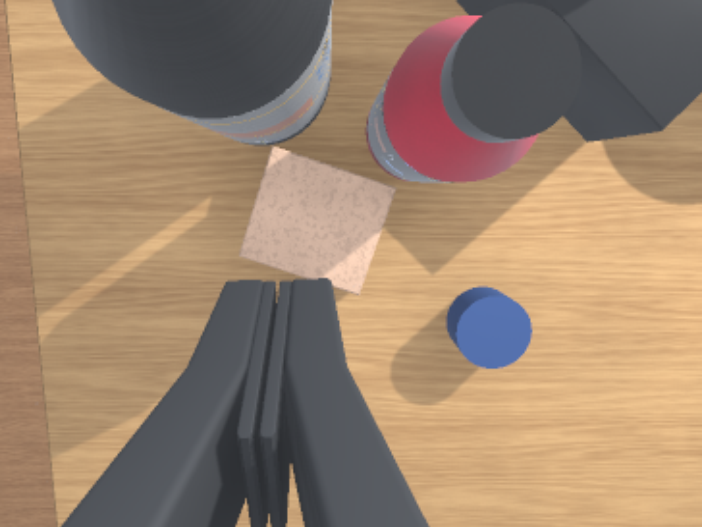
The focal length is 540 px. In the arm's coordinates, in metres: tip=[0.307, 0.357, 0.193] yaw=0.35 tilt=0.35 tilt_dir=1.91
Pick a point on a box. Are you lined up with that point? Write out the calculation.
Box: pixel (317, 221)
Going straight down, the gripper lands at: (308, 241)
Offset right in the image ≈ 0.004 m
Offset up in the image ≈ 0.010 m
Image right, in the arm's axes = (cos(yaw), sin(yaw)) = (cos(0.35), sin(0.35)) = (0.939, 0.343)
Image up, in the arm's axes = (-sin(yaw), cos(yaw)) = (-0.343, 0.939)
Move = offset right × image right + offset up × image up = 0.004 × (0.939, 0.343) + 0.010 × (-0.343, 0.939) = (0.000, 0.011) m
Goal = tip + move = (0.307, 0.357) + (0.000, 0.011) = (0.307, 0.368) m
Length of the move = √(0.000² + 0.011²) = 0.011 m
Lined up (within 0.02 m)? 0.011 < 0.02, so yes
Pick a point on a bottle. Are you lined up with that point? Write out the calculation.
Bottle: pixel (481, 95)
Going straight down, the gripper lands at: (308, 241)
Offset right in the image ≈ 0.046 m
Offset up in the image ≈ 0.046 m
Image right, in the arm's axes = (cos(yaw), sin(yaw)) = (cos(0.35), sin(0.35)) = (0.939, 0.343)
Image up, in the arm's axes = (-sin(yaw), cos(yaw)) = (-0.343, 0.939)
Move = offset right × image right + offset up × image up = 0.046 × (0.939, 0.343) + 0.046 × (-0.343, 0.939) = (0.027, 0.059) m
Goal = tip + move = (0.307, 0.357) + (0.027, 0.059) = (0.334, 0.416) m
Length of the move = √(0.027² + 0.059²) = 0.065 m
Lined up (within 0.02 m)? 0.065 ≥ 0.02, so no
